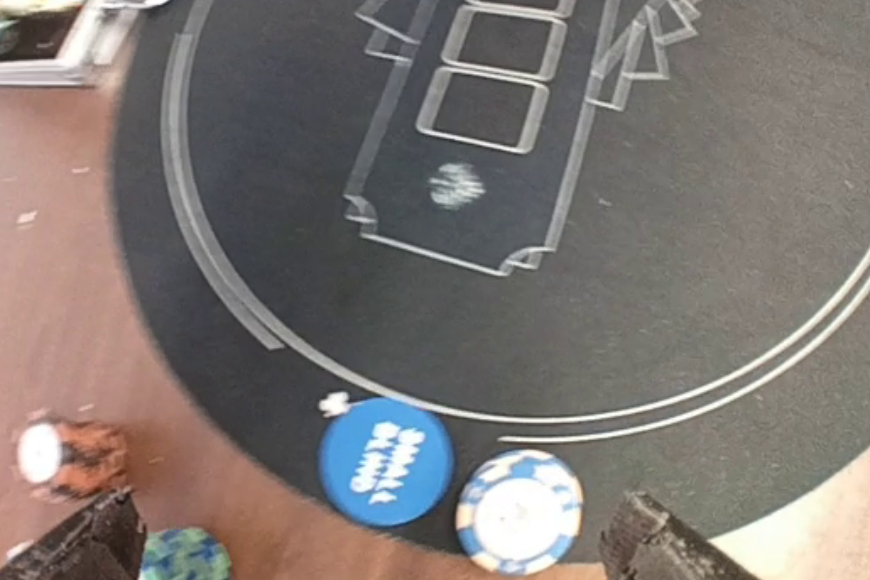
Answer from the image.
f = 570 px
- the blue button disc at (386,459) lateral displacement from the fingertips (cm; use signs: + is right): 0.5
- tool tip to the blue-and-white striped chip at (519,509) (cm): 10.1
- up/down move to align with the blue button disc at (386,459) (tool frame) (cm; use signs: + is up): -6.9
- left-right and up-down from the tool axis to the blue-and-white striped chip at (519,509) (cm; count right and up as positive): (5.0, -6.7)
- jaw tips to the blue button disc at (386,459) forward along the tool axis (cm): 8.5
